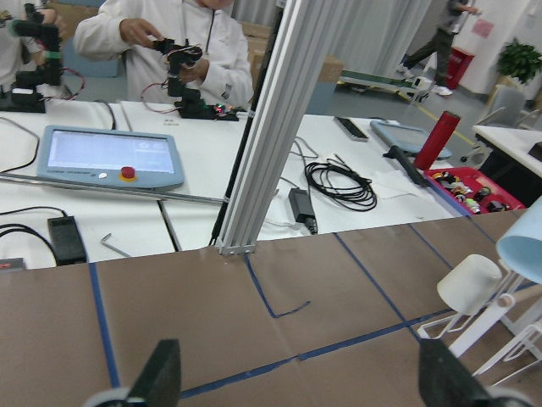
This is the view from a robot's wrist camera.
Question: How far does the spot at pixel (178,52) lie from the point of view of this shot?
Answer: I'd say 116.2 cm.

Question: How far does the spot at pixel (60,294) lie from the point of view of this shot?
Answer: It's about 54.6 cm away.

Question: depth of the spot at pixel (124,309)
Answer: Estimated at 55.9 cm.

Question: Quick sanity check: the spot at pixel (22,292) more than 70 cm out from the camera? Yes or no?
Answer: No.

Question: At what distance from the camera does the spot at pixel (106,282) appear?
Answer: I'd estimate 58.2 cm.

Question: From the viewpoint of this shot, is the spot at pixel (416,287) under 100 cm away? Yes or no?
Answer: Yes.

